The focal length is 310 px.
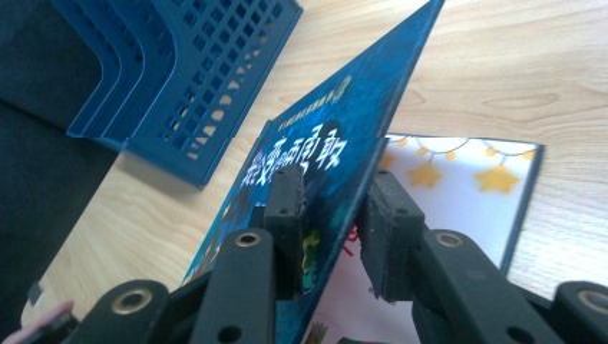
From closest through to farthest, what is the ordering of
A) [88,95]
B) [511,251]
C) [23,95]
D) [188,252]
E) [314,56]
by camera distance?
[511,251] < [188,252] < [314,56] < [23,95] < [88,95]

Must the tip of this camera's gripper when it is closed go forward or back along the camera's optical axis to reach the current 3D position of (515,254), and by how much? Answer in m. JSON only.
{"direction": "forward", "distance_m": 0.039}

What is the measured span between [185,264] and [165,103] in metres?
0.150

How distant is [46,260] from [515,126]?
1304 mm

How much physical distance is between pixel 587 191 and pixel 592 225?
1.7 cm

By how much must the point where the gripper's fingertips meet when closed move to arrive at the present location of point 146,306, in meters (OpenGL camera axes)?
(-0.037, -0.017, 0.057)

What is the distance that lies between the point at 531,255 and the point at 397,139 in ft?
0.344

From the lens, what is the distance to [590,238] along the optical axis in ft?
0.454

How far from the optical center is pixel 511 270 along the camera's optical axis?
150mm

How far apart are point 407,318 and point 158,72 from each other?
1.141 feet

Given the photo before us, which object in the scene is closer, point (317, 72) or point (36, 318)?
point (317, 72)

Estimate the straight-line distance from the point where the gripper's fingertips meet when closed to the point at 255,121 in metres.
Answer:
0.236

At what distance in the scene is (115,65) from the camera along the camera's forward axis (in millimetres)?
457

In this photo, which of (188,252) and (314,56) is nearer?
(188,252)

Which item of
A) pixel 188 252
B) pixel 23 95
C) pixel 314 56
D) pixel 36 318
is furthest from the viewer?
pixel 23 95

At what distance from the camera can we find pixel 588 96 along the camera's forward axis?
165 millimetres

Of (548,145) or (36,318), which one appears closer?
(548,145)

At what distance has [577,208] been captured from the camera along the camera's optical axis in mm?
146

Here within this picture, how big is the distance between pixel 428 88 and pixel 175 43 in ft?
0.732

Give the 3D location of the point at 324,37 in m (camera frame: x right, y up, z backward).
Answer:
(0.023, 0.142, -0.331)

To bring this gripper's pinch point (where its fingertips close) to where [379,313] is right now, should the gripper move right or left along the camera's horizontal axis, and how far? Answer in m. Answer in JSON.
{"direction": "right", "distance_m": 0.032}

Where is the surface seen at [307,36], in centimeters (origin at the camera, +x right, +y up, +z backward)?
(0.5, 15.3, -35.3)

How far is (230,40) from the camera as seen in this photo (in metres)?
0.322

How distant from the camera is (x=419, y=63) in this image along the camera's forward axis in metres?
0.241

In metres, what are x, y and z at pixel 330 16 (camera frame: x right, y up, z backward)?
(0.030, 0.172, -0.344)

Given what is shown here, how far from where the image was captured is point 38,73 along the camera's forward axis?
0.944 metres

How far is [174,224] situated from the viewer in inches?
13.04
